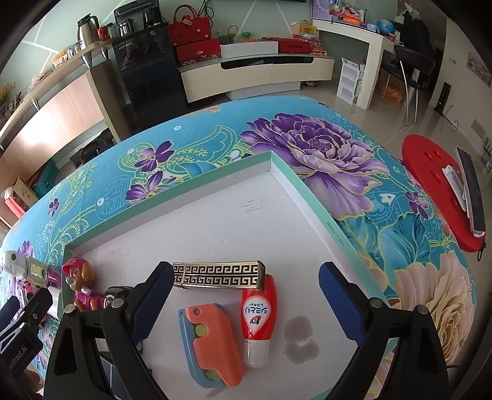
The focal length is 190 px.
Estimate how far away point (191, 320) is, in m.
0.12
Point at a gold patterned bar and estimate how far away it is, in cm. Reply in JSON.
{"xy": [218, 274], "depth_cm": 13.4}
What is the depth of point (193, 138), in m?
0.27
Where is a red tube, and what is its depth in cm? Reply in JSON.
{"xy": [257, 314], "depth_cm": 12.3}
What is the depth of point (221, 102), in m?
1.24
